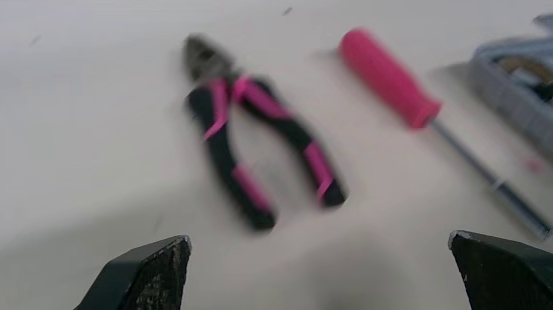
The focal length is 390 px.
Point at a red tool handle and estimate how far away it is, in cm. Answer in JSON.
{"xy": [363, 53], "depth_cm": 24.4}
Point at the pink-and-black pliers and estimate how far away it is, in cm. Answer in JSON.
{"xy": [222, 83], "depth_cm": 20.6}
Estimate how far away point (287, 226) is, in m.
0.168
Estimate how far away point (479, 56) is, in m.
0.256
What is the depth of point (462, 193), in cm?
19.3
